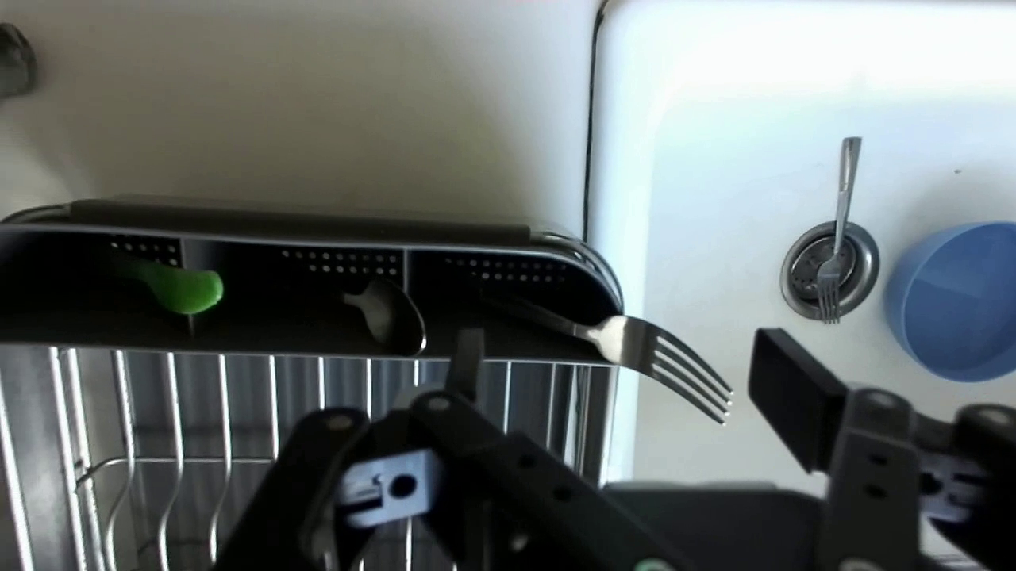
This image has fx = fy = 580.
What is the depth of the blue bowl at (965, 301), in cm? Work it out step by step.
Real size ≈ 16.5 cm
Edges: (949, 228), (949, 380)
Size in the image = 380 − 228 = 152 px
Depth = focal length × real size / size in the image = 580 × 16.5 / 152 = 63.0 cm
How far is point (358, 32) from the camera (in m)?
0.372
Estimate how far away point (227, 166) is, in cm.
38.6
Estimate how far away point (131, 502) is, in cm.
39.2
